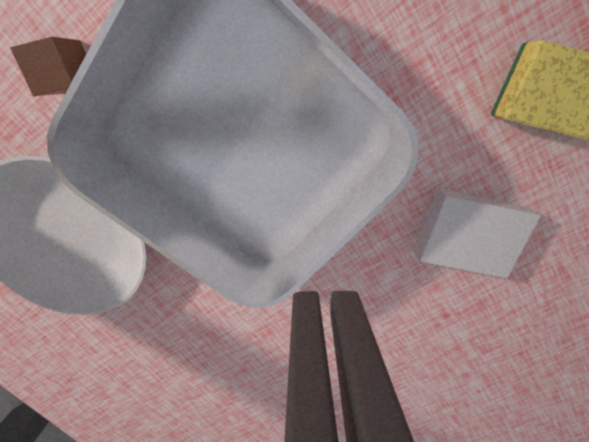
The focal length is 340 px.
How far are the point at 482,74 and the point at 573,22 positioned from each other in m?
0.070

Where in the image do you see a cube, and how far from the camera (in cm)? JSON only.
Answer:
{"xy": [49, 64], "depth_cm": 25.3}

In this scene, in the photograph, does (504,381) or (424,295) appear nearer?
(424,295)

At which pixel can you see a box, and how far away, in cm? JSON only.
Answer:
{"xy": [474, 233], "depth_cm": 30.8}

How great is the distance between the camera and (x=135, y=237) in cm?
33.0

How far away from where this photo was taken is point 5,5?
269mm

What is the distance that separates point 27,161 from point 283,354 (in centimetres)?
31.9

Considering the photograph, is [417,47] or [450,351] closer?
[417,47]

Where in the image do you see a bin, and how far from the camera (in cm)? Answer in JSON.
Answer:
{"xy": [230, 140], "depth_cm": 30.2}

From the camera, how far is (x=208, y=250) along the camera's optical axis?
1.015 feet

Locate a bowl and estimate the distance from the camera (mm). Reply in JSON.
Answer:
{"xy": [62, 244], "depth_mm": 350}

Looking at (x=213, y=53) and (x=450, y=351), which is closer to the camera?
(x=213, y=53)

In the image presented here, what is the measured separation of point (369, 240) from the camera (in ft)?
1.114

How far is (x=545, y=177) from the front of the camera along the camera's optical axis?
30.8 cm

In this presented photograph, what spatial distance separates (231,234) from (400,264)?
0.174 m

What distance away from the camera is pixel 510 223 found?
303 mm

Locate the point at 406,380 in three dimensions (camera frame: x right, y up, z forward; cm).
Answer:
(13.6, -19.2, 41.3)

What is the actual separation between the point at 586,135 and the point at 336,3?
8.65 inches

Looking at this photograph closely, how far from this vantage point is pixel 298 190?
0.318m

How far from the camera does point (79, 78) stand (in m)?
0.220

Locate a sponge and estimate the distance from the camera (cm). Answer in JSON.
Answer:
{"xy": [547, 89], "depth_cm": 25.6}

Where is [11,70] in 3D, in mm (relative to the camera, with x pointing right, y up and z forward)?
(-238, 126, 288)
